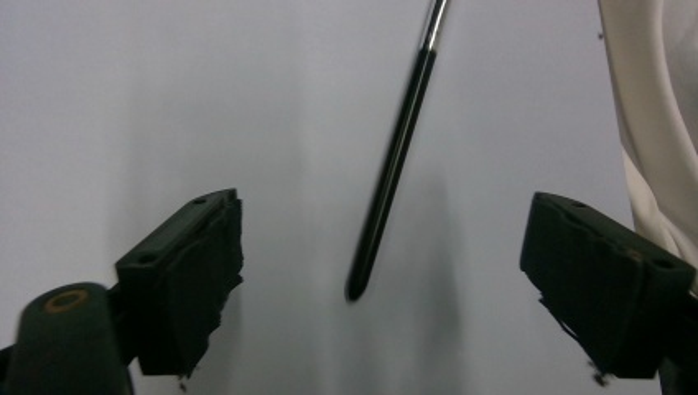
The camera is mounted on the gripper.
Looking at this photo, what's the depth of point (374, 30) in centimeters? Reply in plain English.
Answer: Roughly 15.2 cm.
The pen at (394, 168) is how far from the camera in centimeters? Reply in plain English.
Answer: I'd say 14.3 cm.
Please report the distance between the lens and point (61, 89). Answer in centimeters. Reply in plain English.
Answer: Roughly 15.1 cm from the viewpoint.
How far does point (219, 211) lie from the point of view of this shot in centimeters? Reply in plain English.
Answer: Estimated at 8.9 cm.
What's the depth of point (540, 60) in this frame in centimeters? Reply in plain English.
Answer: That's 15.0 cm.
